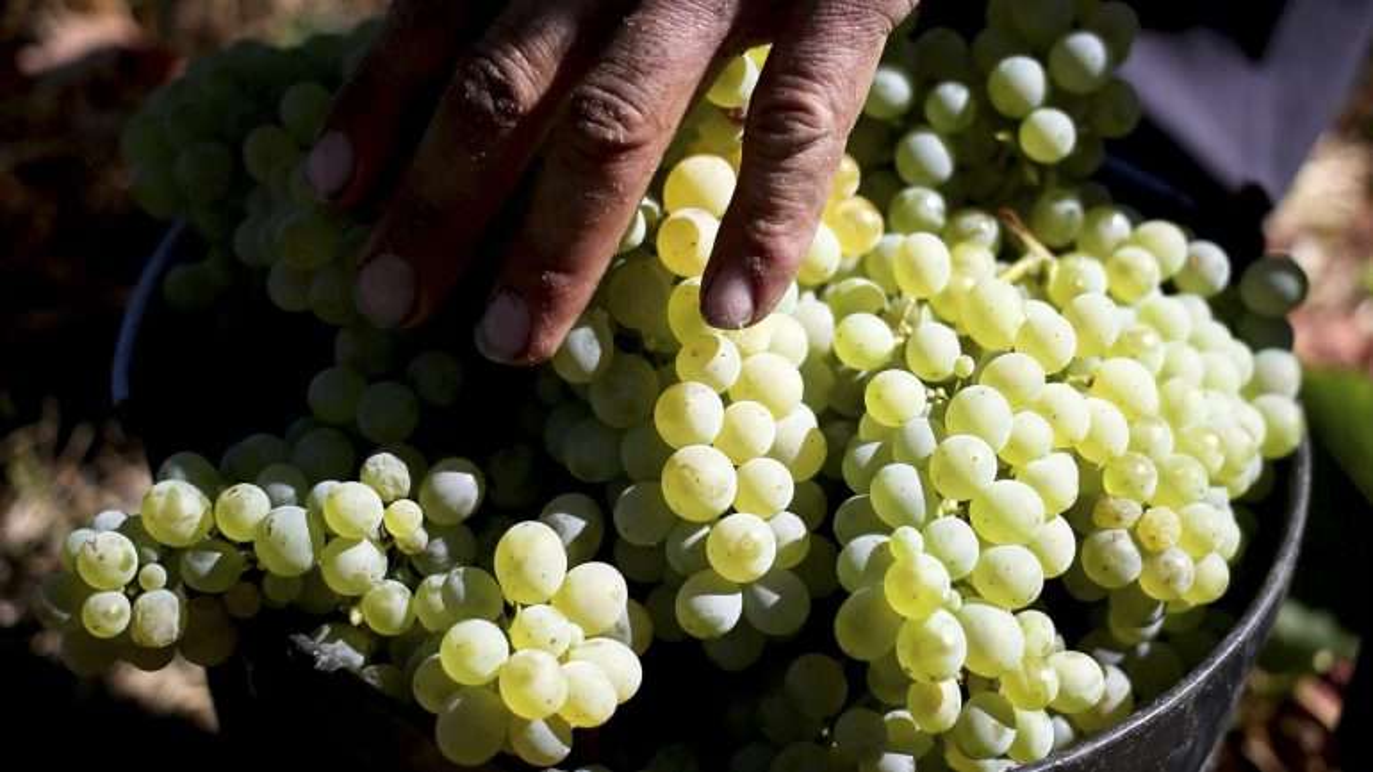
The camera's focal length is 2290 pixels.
Give me the range from the camera to the yellow-green grape at x=530, y=562. Use a full sentence. In camera coordinates, the yellow-green grape at x=530, y=562 has a depth of 44.4 centimetres.
Report the depth difference of the surface at x=1047, y=134 with respect to the surface at x=986, y=603. Use a full sentence. The camera's distance to the surface at x=1047, y=134 is greater than its distance to the surface at x=986, y=603 by 7.2 centimetres.
distance from camera to the surface at x=302, y=512? Use a full sentence. The distance between the lens and the surface at x=302, y=512 is 45.8 centimetres.
What depth would a depth sensor at the camera report for the surface at x=648, y=129? Use a full sentence. From the lens, the surface at x=648, y=129 is about 45.1 centimetres away.
